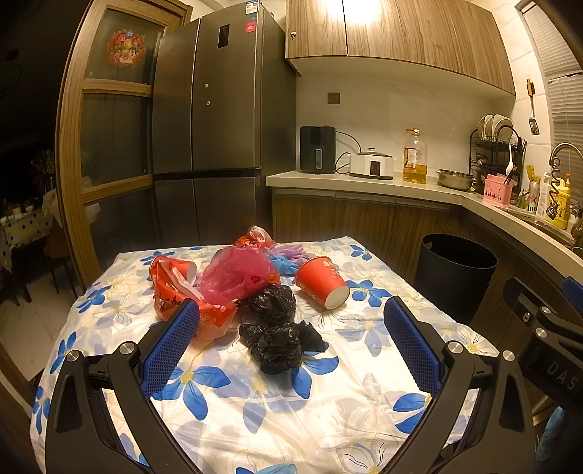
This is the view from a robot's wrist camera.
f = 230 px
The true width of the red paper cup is 6.4 centimeters.
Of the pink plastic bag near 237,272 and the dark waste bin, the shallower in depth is the pink plastic bag.
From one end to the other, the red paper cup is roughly 9.9 centimeters.
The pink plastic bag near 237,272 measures 7.9 centimeters across.
